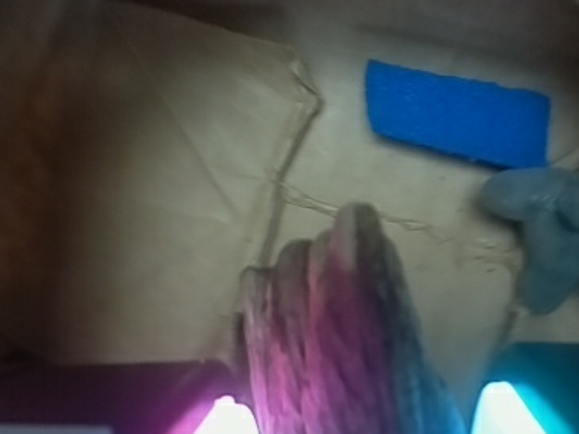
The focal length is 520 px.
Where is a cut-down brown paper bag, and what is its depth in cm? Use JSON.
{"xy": [163, 123], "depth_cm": 21.1}
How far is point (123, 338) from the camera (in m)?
0.216
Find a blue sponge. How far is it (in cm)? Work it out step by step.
Location: (488, 123)
Edges: (367, 101), (547, 134)
Size in pixels = sqrt((547 - 367)^2 + (134 - 101)^2) = 183 px
Actual size ≈ 6.7 cm
Depth = focal length * actual size / size in pixels = 520 * 6.7 / 183 = 19.0 cm
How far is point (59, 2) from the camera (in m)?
0.190
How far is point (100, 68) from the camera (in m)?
0.210
